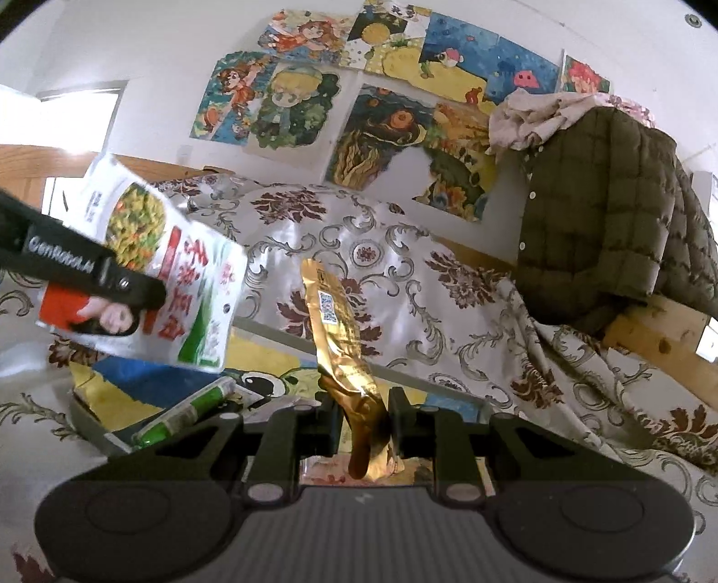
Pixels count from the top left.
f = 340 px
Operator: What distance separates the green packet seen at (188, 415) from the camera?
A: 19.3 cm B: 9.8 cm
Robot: A
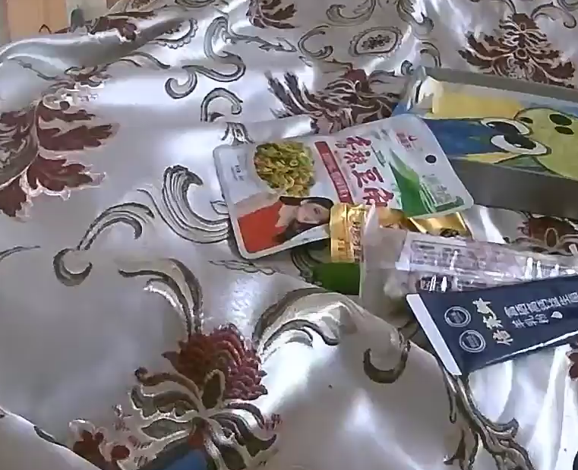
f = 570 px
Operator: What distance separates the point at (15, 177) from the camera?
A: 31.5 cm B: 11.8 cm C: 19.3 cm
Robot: A
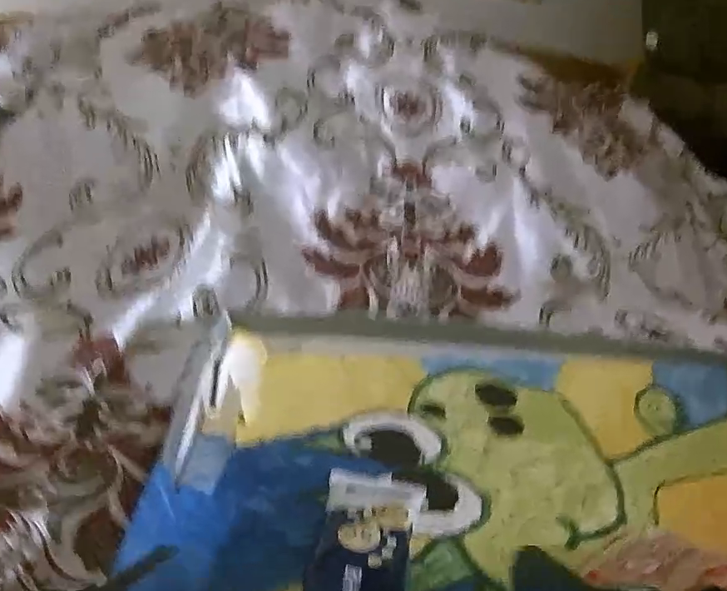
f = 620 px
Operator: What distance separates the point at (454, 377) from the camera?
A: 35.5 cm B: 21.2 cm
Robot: A
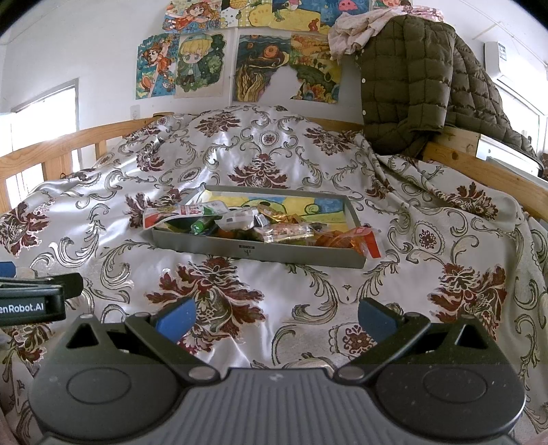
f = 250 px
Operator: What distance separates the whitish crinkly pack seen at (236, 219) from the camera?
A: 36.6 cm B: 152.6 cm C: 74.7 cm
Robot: A
